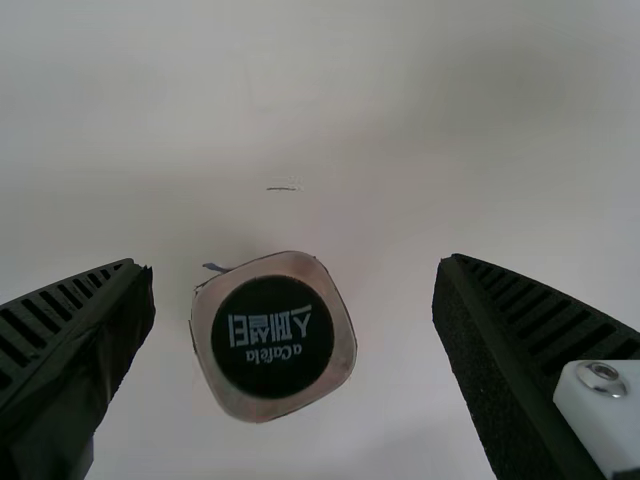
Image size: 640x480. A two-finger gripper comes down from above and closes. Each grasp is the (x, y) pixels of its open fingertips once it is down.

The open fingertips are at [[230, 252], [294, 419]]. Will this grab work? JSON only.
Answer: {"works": true}

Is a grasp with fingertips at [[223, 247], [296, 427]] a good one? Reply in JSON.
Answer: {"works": true}

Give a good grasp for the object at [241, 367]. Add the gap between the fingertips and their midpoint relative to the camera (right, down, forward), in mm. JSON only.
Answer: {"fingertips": [[170, 372], [357, 289]], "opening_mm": 77, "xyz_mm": [-20, 37, 150]}

